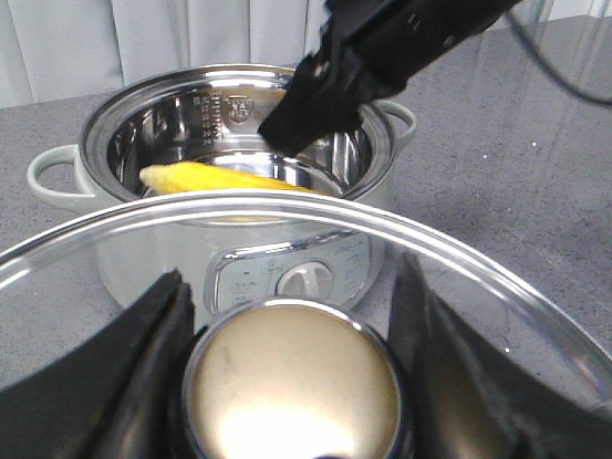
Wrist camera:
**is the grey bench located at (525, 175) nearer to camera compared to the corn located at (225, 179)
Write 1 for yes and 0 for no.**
0

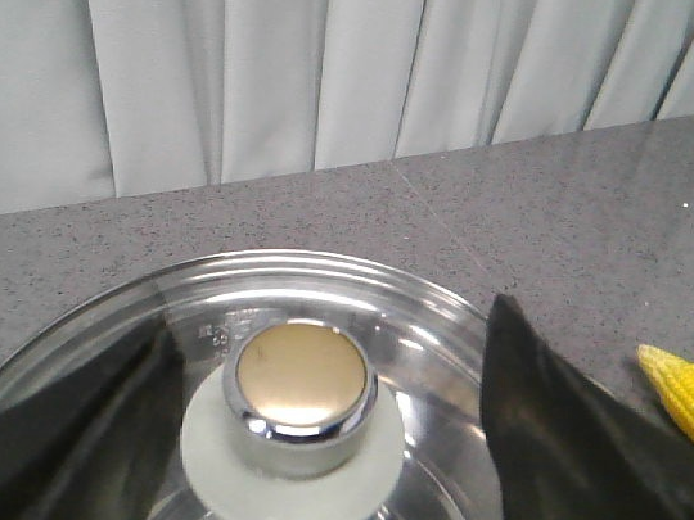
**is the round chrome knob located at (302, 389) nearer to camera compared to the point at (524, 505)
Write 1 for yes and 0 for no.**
0

